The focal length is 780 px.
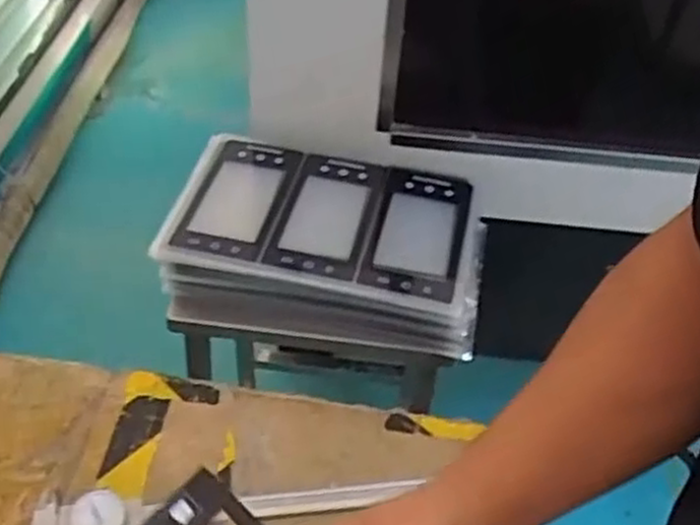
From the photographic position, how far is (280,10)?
3.221ft

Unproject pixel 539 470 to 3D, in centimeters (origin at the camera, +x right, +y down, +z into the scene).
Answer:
(10.4, 11.4, 43.3)

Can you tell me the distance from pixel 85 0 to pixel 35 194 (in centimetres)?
67.4

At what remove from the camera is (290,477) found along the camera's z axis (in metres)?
0.665

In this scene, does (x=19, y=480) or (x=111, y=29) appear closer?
(x=19, y=480)

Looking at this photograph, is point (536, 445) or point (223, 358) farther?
point (223, 358)

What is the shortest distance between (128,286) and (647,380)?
159.4 cm

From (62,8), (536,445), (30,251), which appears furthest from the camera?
(62,8)

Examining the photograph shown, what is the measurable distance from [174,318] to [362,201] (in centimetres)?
25.0

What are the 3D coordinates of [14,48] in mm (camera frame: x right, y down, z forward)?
(-848, -542, 1942)

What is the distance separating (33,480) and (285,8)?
24.83 inches

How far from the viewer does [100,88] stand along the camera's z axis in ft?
6.958

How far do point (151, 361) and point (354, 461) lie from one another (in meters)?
1.371

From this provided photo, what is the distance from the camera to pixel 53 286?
1.761 metres

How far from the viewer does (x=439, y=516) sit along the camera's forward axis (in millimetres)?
422

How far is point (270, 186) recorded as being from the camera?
0.907 metres

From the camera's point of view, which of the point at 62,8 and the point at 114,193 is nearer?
the point at 114,193

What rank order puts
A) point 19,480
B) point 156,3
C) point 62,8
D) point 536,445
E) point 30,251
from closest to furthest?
1. point 536,445
2. point 19,480
3. point 30,251
4. point 62,8
5. point 156,3

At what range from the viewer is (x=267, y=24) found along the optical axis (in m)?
0.995

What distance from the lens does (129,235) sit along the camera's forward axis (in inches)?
72.20

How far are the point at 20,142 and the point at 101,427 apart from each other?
1.337 meters

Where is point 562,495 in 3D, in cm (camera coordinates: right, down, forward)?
(11.9, 13.1, 44.7)

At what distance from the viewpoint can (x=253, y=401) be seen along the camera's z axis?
2.347ft
